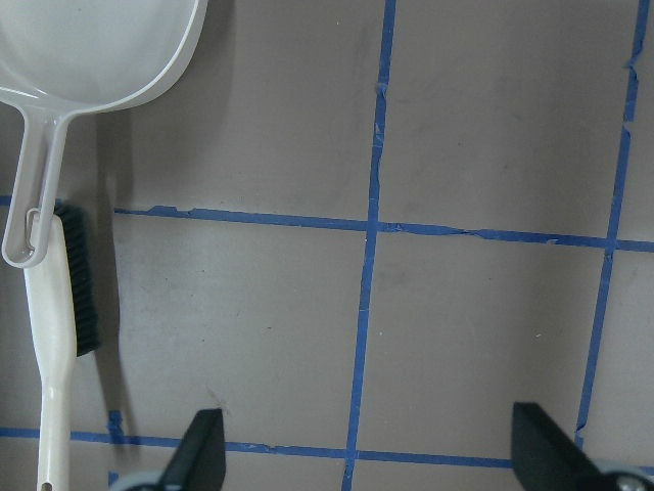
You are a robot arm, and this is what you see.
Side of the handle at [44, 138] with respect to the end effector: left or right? Left, no doubt.
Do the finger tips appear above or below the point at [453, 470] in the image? The finger tips appear above the point at [453, 470] in the image.
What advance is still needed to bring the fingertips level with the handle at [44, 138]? Something like 23.4 centimeters.
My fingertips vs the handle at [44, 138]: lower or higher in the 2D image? The fingertips are lower in the 2D image.
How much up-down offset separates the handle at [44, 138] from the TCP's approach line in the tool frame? It's 11.8 centimeters up.
